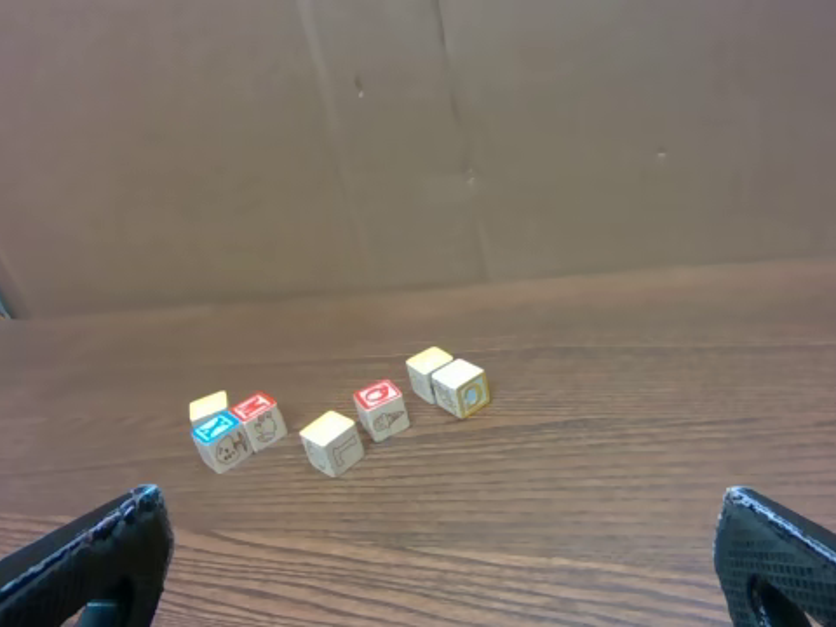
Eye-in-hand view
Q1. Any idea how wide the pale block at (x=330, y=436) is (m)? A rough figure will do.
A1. Approx. 0.04m.

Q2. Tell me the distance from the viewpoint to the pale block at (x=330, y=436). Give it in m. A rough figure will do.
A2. Approx. 0.39m.

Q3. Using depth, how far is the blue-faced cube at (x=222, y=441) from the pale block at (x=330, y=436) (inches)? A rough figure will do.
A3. Approx. 4in.

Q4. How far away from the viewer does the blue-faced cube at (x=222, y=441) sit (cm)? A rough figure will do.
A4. Approx. 42cm.

